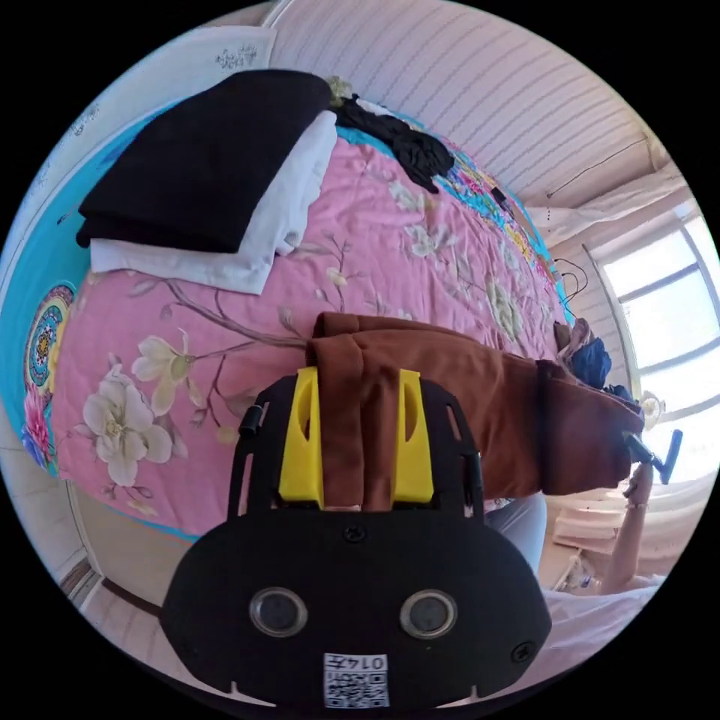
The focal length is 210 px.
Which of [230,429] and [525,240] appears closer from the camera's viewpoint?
[230,429]

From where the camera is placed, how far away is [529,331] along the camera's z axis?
52.2cm

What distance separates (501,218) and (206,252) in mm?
1157

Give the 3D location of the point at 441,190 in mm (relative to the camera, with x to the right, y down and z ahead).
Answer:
(248, -557, 494)

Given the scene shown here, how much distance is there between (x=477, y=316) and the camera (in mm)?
415

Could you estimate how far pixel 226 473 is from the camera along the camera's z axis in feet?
0.582

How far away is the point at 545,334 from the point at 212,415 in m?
0.950

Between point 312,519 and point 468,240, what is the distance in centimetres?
64.2

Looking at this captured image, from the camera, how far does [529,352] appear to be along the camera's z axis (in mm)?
488

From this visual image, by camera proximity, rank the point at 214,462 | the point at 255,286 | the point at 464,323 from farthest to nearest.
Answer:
1. the point at 464,323
2. the point at 255,286
3. the point at 214,462

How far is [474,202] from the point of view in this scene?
639mm

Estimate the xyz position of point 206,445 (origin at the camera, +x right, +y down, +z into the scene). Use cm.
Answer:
(-15.9, 7.9, 17.2)

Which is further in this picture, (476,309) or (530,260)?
(530,260)

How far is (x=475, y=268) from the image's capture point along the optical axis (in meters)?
0.460

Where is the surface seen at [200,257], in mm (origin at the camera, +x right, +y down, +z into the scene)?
(-179, -122, 173)

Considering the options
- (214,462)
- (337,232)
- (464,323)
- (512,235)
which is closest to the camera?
(214,462)

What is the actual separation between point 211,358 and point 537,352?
2.553ft

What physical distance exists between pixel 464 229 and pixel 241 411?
0.647 meters

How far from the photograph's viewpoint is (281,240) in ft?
0.666

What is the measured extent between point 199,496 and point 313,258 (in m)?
0.325

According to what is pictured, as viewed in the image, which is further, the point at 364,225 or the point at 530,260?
the point at 530,260

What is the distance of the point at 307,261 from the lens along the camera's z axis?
0.256 m

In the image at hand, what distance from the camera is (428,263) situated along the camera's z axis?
379 mm
